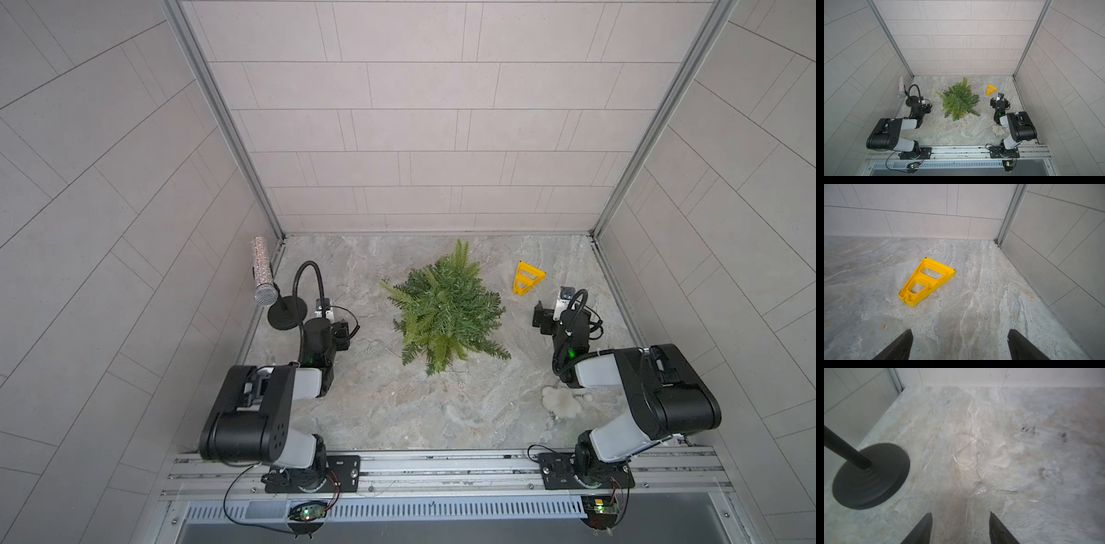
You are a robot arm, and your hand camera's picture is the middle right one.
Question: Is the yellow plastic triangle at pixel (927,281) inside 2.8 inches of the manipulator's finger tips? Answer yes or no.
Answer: No.

